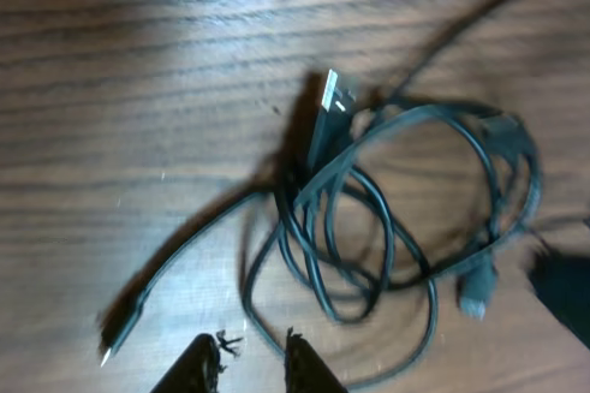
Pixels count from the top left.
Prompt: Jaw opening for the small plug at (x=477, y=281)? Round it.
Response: around 2 centimeters

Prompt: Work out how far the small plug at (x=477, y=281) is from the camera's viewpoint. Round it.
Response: around 21 centimeters

